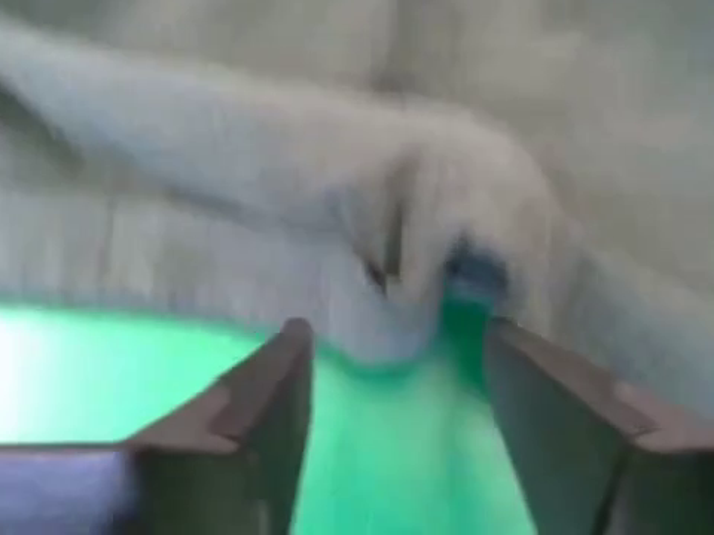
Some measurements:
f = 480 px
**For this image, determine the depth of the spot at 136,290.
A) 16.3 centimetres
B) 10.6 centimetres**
A

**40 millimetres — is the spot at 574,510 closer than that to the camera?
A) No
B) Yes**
A

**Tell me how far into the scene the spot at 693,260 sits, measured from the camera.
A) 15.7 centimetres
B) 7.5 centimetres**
A

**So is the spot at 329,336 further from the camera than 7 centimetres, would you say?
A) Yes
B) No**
A

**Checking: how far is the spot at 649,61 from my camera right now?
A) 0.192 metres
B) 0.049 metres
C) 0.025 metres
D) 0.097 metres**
A

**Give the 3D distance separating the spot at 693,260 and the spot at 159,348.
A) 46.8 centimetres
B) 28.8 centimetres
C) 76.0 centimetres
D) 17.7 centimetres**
D

